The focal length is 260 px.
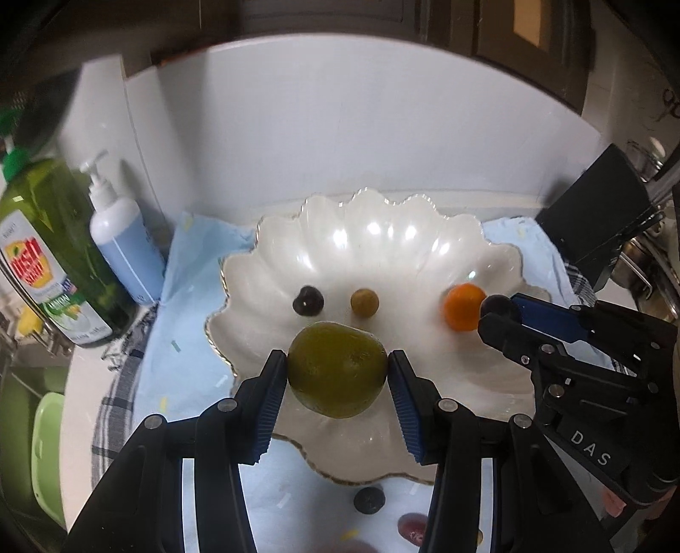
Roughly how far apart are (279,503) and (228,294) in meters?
0.164

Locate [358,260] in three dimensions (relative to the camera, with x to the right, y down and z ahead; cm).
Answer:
(2.4, -3.2, 28.3)

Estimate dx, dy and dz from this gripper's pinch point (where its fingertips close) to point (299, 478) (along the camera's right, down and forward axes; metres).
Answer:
(-0.027, 0.102, 0.022)

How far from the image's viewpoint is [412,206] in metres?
0.278

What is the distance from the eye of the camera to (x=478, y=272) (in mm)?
246

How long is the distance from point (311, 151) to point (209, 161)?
0.107 meters

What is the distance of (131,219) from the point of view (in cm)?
18.3

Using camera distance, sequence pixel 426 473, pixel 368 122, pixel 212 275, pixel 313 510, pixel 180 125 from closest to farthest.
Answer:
1. pixel 426 473
2. pixel 313 510
3. pixel 180 125
4. pixel 368 122
5. pixel 212 275

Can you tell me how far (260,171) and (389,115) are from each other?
0.486 ft

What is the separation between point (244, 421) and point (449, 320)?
20.3cm

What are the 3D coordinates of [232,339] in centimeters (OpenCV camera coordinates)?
(-7.4, 3.5, 17.3)

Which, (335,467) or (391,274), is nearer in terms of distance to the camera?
(335,467)

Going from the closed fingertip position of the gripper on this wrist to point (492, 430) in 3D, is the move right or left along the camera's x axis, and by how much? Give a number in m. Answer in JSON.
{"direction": "right", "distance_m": 0.050}

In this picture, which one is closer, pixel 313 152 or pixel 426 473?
pixel 426 473

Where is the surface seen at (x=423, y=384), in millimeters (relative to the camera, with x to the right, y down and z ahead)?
(32, 35, 88)

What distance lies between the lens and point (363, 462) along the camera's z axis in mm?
123

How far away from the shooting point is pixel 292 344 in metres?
0.113

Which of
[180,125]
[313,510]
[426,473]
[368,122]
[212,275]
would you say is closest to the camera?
[426,473]

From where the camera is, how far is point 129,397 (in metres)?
0.172

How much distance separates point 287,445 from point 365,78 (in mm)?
328

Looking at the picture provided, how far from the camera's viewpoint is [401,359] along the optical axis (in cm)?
10.7

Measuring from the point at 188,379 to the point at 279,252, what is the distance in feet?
0.487

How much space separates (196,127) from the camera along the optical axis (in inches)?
7.43

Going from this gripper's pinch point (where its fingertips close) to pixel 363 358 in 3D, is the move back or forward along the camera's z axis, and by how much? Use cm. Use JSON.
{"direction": "back", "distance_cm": 2.6}

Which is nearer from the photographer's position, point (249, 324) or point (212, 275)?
point (249, 324)

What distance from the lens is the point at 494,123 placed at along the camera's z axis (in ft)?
0.797

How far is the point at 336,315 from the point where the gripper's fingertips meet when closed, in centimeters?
11.2
